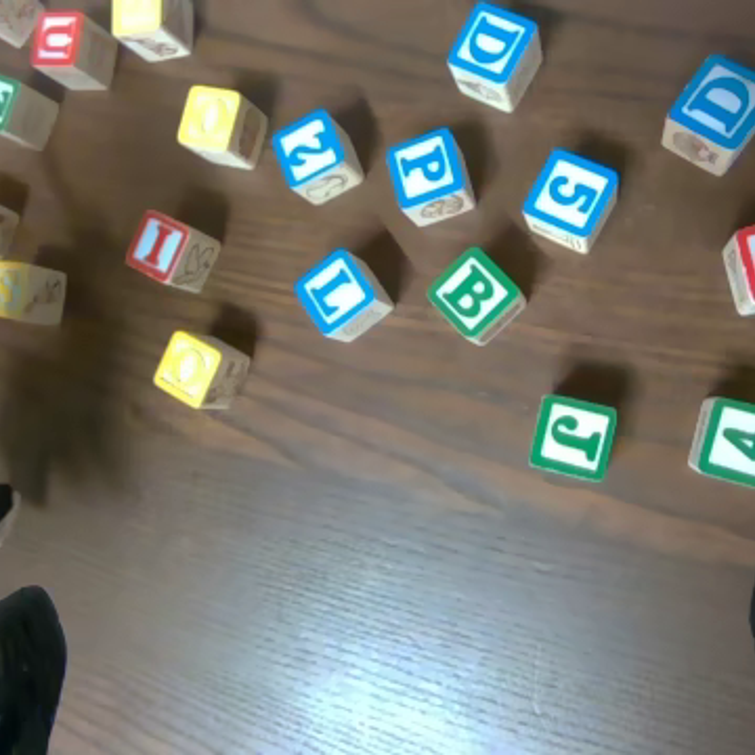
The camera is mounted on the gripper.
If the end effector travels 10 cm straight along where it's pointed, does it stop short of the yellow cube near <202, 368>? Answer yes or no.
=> yes
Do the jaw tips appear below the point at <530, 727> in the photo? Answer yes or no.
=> no
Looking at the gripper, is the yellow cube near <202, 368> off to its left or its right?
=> left
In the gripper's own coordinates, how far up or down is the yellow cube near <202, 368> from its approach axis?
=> 6.2 cm down
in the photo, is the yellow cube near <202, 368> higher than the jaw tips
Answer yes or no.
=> yes
